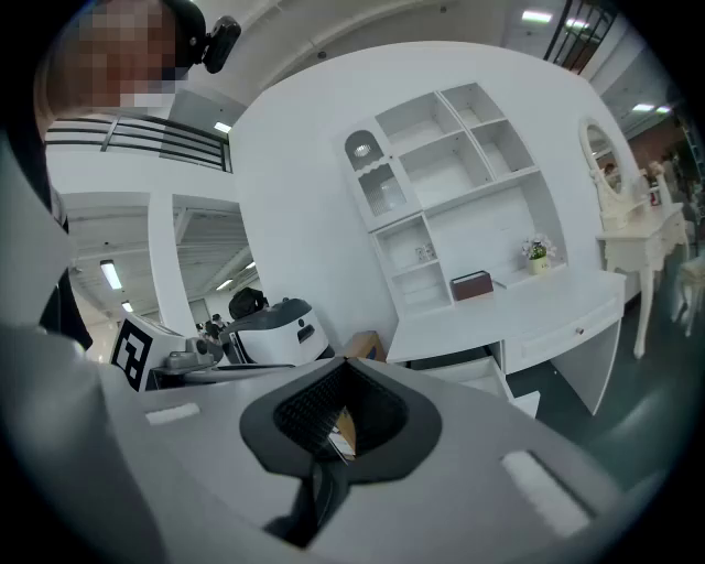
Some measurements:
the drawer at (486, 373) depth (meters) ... 0.457
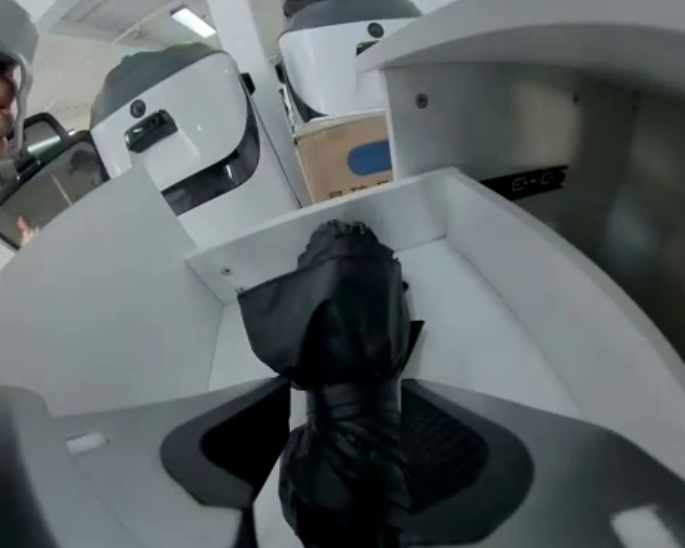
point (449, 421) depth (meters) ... 0.065
